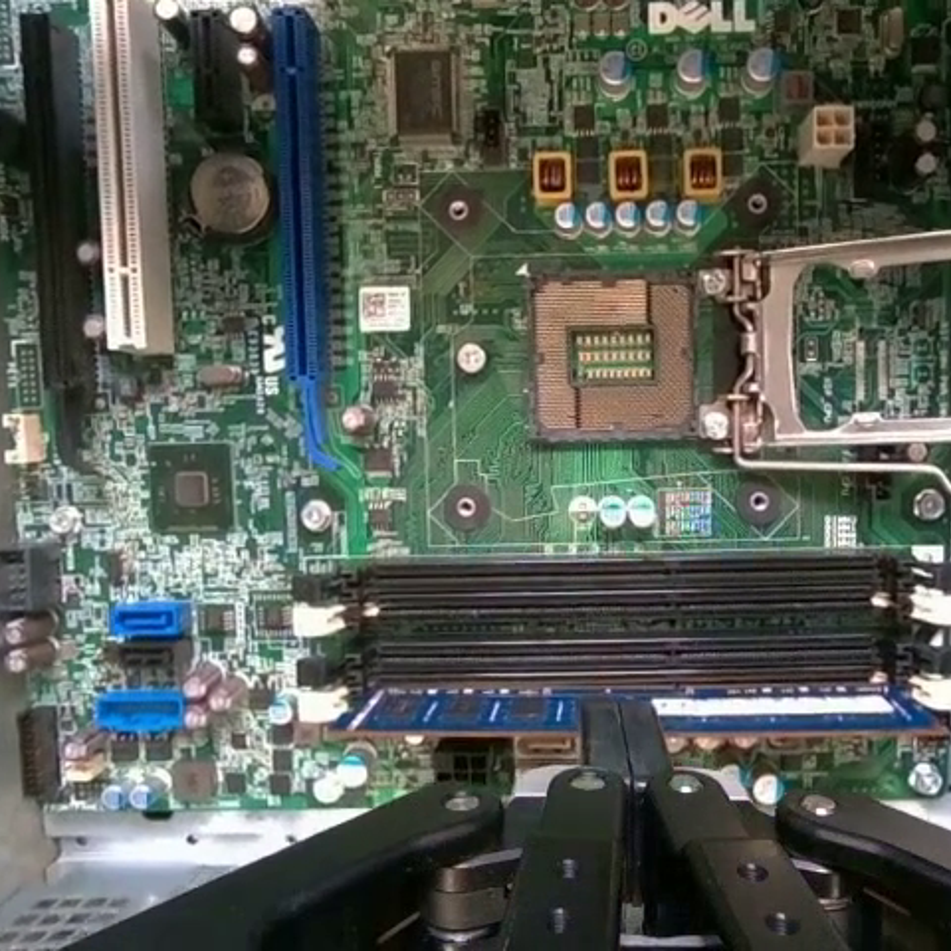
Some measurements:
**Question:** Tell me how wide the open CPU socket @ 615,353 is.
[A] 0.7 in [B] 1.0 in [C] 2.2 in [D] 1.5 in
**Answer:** D

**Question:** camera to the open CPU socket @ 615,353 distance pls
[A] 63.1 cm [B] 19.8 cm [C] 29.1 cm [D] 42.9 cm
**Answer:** B

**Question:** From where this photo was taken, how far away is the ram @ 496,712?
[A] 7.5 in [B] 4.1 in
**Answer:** A

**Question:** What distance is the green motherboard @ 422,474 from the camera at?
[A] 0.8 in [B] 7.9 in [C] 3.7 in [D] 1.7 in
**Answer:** B

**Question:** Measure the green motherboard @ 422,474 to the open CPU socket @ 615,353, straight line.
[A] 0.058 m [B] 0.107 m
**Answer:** A

